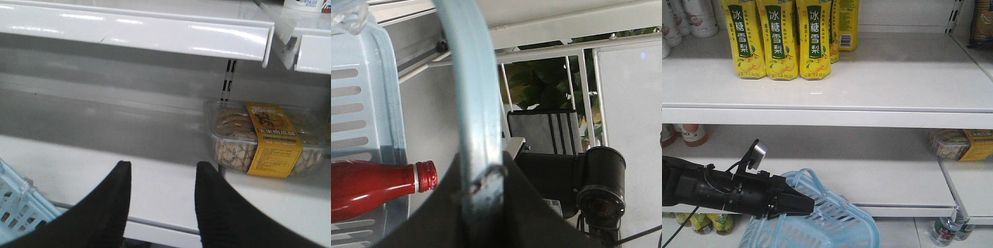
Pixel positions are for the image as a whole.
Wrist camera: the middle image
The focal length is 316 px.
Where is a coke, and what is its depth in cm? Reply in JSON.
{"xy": [349, 186], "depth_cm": 26.4}
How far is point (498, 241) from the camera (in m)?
0.060
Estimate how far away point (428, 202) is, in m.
0.077
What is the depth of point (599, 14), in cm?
106.1
